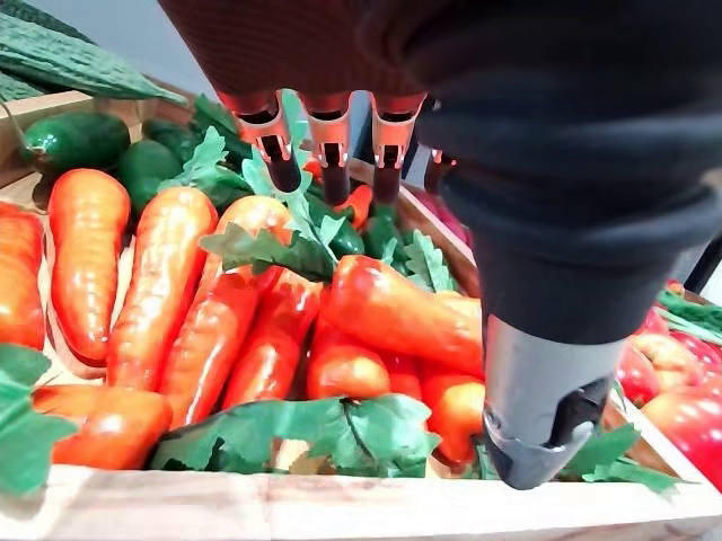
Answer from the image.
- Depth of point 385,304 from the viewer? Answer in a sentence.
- Point 385,304 has a depth from the camera of 0.177 m.
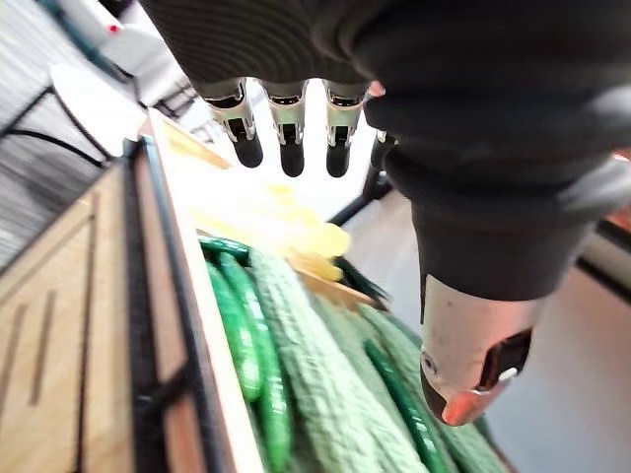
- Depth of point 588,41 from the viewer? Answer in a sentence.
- Point 588,41 has a depth from the camera of 0.037 m.
